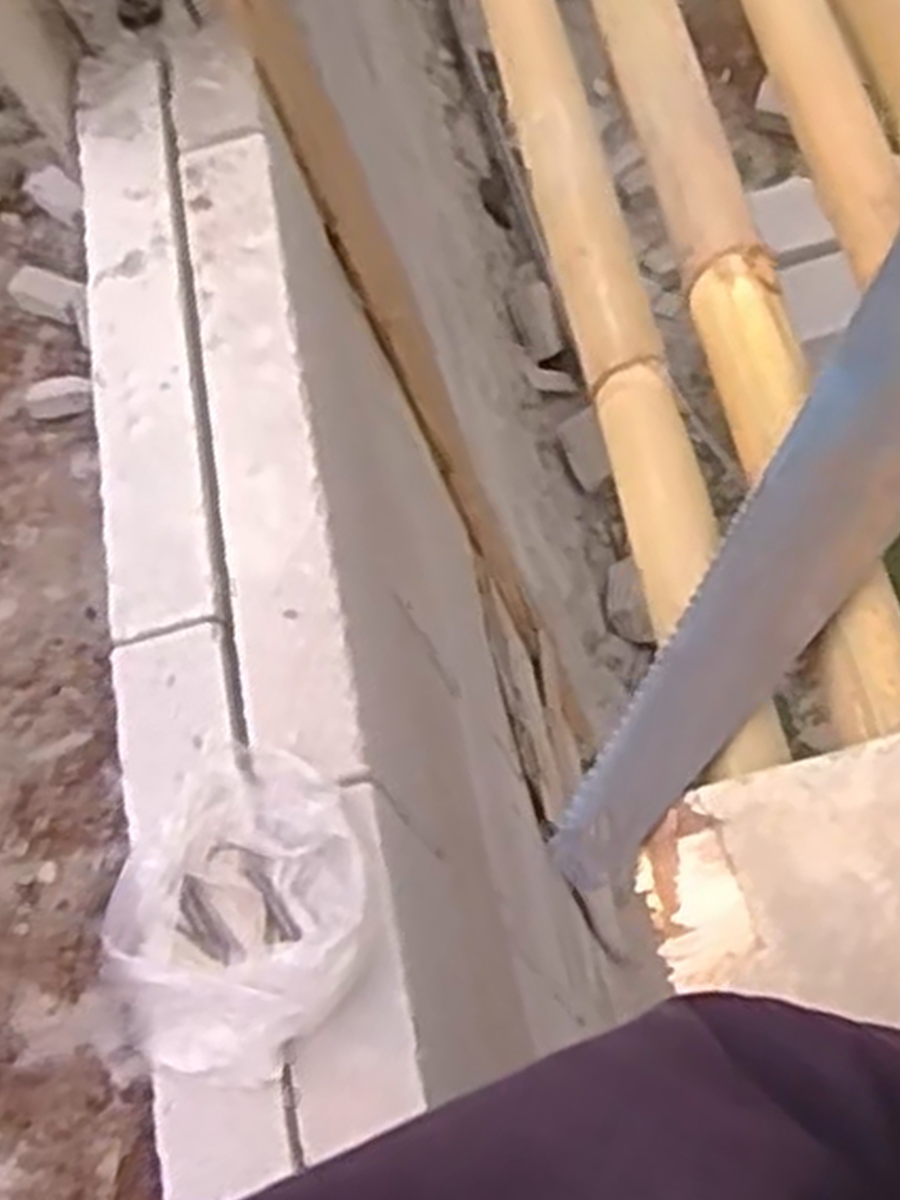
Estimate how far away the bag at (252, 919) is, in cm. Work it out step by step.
Opposite edges: (234, 750), (234, 1086)
Physical size ≈ 19.6 cm
Apparent size = 1086 − 750 = 336 px
Focal length ≈ 1370 px
Distance = focal length × physical size / apparent size = 1370 × 19.6 / 336 = 79.9 cm
